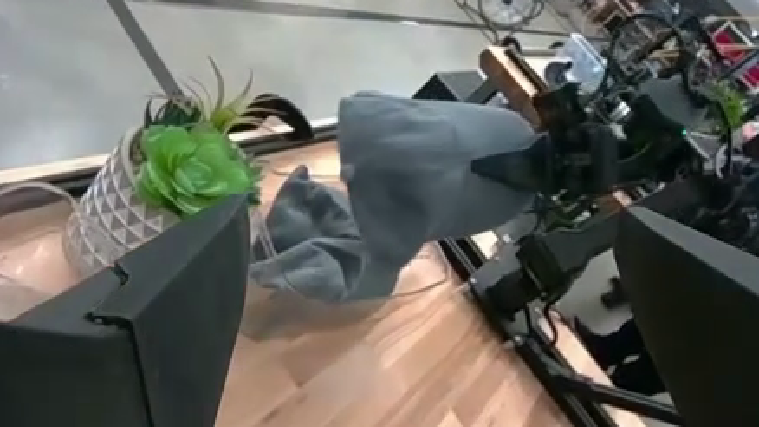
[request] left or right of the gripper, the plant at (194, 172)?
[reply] Left
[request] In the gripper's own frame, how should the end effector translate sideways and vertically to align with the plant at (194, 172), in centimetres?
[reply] Left: 19.4 cm / down: 13.3 cm
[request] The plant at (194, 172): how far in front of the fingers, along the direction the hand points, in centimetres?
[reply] 33.4 cm
